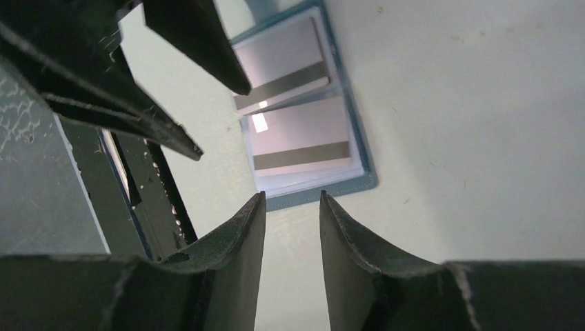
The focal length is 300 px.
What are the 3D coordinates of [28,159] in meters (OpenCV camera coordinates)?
(-0.367, -0.008, 0.405)

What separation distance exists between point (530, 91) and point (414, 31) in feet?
0.28

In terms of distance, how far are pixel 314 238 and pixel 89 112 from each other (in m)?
0.19

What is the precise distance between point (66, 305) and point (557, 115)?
25.3cm

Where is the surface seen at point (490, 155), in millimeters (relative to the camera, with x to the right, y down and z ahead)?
(135, -7, 204)

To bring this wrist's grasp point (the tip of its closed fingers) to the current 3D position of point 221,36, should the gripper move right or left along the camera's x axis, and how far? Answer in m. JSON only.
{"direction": "left", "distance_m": 0.041}

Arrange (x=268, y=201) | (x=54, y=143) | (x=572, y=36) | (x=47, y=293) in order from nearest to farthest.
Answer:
(x=47, y=293), (x=572, y=36), (x=268, y=201), (x=54, y=143)

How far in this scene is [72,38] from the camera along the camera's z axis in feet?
0.37

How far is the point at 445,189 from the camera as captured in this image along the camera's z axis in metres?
0.22

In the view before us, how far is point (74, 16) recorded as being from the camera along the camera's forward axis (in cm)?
11.0

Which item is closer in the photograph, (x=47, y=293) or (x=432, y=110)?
(x=47, y=293)

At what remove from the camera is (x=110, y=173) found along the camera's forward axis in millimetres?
345

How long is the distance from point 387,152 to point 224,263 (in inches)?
7.40

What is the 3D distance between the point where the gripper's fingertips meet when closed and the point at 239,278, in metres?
0.08

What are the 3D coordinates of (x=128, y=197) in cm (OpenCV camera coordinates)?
(-19.2, 3.7, 34.0)

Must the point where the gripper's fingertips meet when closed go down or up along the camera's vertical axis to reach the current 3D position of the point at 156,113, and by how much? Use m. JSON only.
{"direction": "up", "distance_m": 0.042}

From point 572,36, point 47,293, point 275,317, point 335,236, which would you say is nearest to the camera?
point 47,293

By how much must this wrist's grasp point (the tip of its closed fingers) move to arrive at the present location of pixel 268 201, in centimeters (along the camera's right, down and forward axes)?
(-2.3, 1.5, 11.7)

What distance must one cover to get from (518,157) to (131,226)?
376 mm

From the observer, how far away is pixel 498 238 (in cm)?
20.8

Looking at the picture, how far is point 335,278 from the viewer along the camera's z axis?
3.59 inches

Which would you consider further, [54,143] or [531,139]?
[54,143]

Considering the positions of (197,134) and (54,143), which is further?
(54,143)

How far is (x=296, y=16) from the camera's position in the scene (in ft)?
0.77

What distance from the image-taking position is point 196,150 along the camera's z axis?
16.8cm

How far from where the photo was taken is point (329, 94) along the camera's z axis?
0.757 feet

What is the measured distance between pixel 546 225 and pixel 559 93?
8.7 cm
